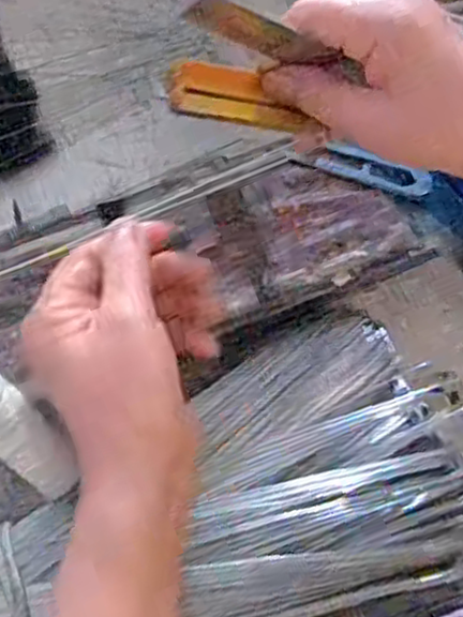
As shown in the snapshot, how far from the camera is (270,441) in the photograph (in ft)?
1.481

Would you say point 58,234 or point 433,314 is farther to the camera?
point 433,314

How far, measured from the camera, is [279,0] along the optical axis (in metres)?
0.572

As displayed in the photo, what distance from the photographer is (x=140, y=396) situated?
1.039 feet

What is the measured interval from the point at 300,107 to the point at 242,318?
14.4 centimetres

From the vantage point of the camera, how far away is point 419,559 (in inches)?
17.50

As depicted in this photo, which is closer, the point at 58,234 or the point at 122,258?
the point at 122,258

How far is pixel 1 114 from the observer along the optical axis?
507 mm

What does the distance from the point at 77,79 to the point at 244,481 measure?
0.294 meters

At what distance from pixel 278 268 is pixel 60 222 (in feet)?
0.448

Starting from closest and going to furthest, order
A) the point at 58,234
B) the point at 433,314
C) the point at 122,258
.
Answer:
1. the point at 122,258
2. the point at 58,234
3. the point at 433,314

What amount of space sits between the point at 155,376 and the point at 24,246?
0.168 metres

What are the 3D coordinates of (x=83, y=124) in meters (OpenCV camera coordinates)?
(-0.105, -0.129, 0.514)

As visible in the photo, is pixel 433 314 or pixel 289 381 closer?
pixel 289 381

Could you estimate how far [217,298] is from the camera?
0.368 metres

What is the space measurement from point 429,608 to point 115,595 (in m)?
0.200

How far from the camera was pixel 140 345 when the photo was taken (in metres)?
0.319

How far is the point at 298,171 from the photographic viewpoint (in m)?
0.471

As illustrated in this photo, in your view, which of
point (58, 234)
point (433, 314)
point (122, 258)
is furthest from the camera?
point (433, 314)

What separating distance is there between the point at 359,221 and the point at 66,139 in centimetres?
20.8

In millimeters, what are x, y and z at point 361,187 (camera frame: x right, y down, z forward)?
(81, -76, 473)

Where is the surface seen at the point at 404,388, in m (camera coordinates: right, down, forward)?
(0.104, 0.045, 0.480)

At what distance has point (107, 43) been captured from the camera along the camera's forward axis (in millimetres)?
535
